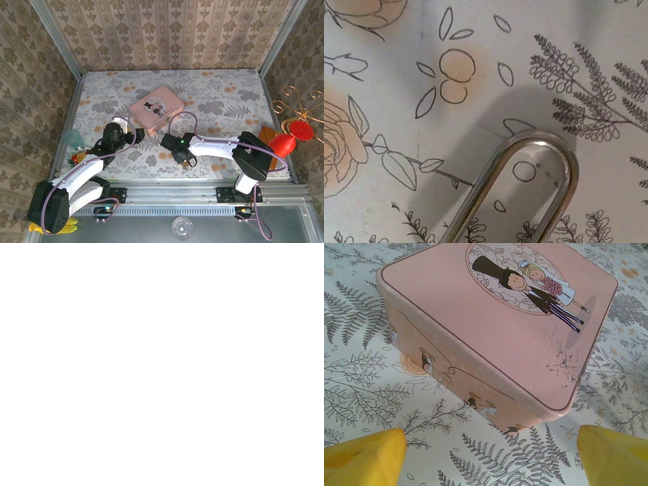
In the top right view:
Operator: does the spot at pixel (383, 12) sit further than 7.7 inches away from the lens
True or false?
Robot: False.
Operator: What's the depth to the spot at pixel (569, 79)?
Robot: ~3.9 inches.
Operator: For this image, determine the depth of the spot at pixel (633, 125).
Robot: ~4.0 inches.
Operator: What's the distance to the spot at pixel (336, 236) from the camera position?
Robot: ~4.1 inches.
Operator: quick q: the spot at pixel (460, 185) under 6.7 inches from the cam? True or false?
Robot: True.
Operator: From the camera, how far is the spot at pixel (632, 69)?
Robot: ~3.9 inches.
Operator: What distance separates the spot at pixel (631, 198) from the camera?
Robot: ~4.2 inches.
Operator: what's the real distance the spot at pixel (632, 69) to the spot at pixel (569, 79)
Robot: ~0.7 inches.
